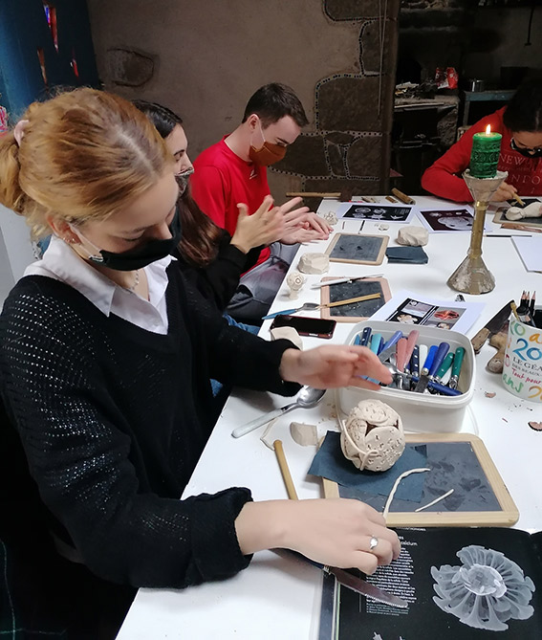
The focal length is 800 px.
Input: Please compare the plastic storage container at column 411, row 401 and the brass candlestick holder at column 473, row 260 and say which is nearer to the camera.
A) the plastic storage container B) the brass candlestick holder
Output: A
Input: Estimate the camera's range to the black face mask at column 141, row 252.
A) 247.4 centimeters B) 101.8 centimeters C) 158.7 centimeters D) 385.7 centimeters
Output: B
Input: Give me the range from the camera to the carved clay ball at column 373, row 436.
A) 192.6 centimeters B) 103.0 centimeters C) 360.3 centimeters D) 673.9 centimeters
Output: B
